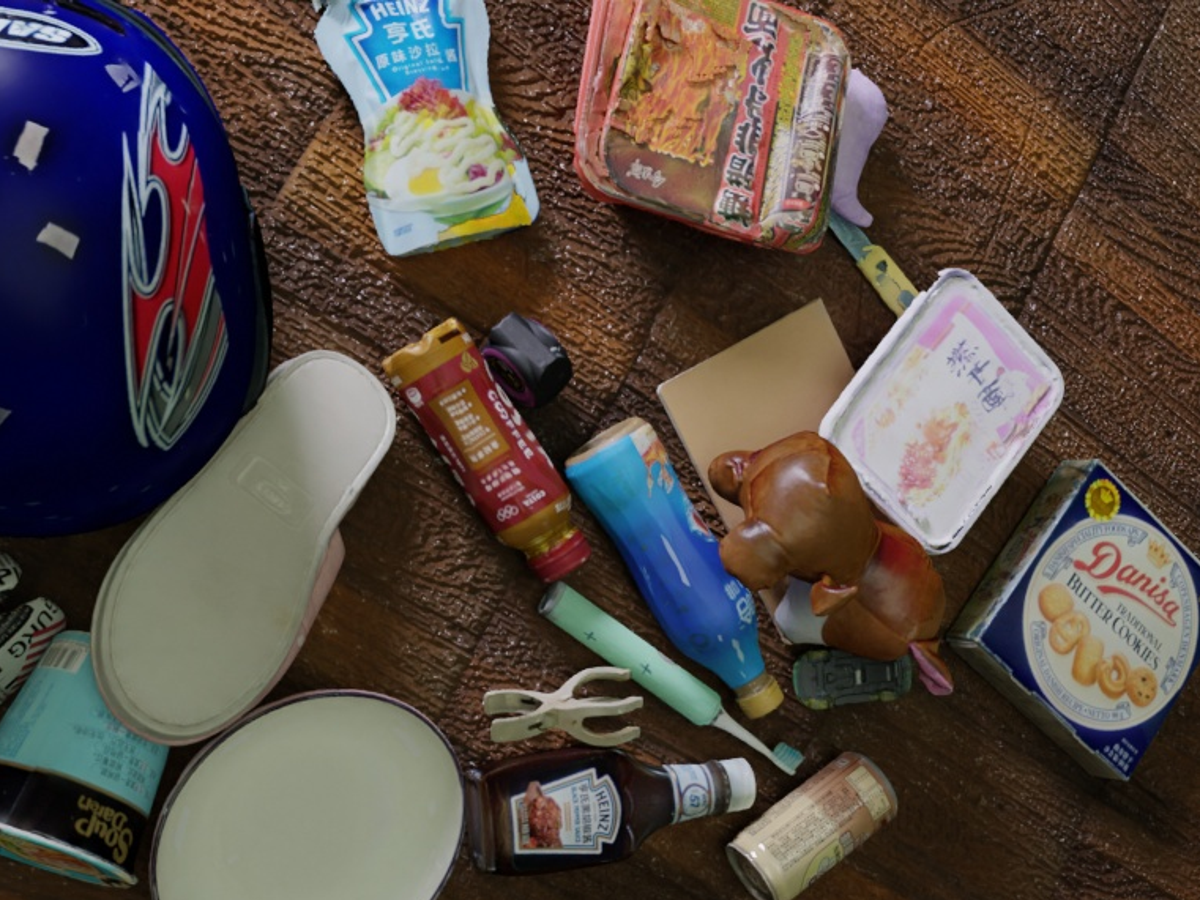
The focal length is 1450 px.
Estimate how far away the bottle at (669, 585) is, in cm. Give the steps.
Opposite edges: (598, 432), (766, 714)
Actual size ≈ 22.0 cm
Size in pixels = √((766 − 598)² + (714 − 432)²) = 328 px
Depth = focal length × actual size ÷ size in pixels = 1450 × 22.0 ÷ 328 = 97.3 cm
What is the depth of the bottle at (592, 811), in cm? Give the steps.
Opposite edges: (464, 826), (755, 778)
Actual size ≈ 19.6 cm
Size in pixels = √((755 − 464)² + (826 − 778)²) = 295 px
Depth = focal length × actual size ÷ size in pixels = 1450 × 19.6 ÷ 295 = 96.3 cm
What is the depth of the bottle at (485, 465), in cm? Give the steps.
Opposite edges: (416, 341), (570, 572)
Actual size ≈ 17.8 cm
Size in pixels = √((570 − 416)² + (572 − 341)²) = 278 px
Depth = focal length × actual size ÷ size in pixels = 1450 × 17.8 ÷ 278 = 92.8 cm
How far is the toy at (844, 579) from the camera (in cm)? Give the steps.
Opposite edges: (729, 451), (940, 696)
Actual size ≈ 21.8 cm
Size in pixels = √((940 − 729)² + (696 − 451)²) = 323 px
Depth = focal length × actual size ÷ size in pixels = 1450 × 21.8 ÷ 323 = 97.9 cm
